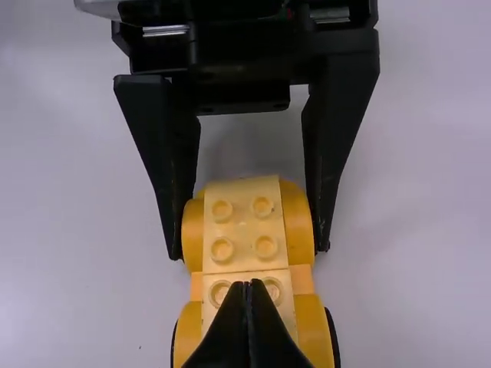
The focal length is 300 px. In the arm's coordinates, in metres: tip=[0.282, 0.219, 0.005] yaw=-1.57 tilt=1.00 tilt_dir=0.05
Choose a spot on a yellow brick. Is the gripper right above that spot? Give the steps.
Yellow brick: pixel (246, 246)
Spot straight below the gripper: (257, 318)
Gap right in the picture ≈ -0.002 m
Gap up in the picture ≈ 0.022 m
Picture right, in the arm's axes = (cos(yaw), sin(yaw)) = (cos(-1.57), sin(-1.57)) = (0.001, -1.000)
Picture up, in the arm's axes = (-sin(yaw), cos(yaw)) = (1.000, 0.001)
Move = gap right · picture right + gap up · picture up = -0.002 · (0.001, -1.000) + 0.022 · (1.000, 0.001) = (0.022, 0.002) m
Goal = tip + move = (0.282, 0.219) + (0.022, 0.002) = (0.304, 0.221) m
Distance to move = √(0.022² + 0.002²) = 0.022 m
Lined up (within 0.02 m)? 0.022 ≥ 0.02, so no
